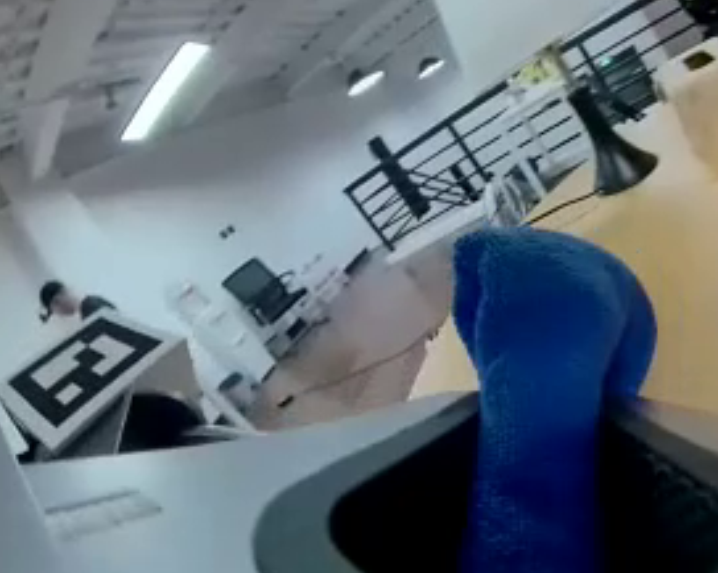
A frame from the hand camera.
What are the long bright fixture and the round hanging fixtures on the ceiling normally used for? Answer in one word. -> Lighting
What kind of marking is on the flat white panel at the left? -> It has a black-and-white square pattern that looks like a fiducial marker.
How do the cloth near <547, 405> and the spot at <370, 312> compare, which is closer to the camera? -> cloth near <547, 405>
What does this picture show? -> A tilted view of a bright workshop or office with a blue cloth in the foreground, a black railing, a monitor, and a person in the background.
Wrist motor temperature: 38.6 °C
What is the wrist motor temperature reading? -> The wrist motor temperature is 38.6 °C.
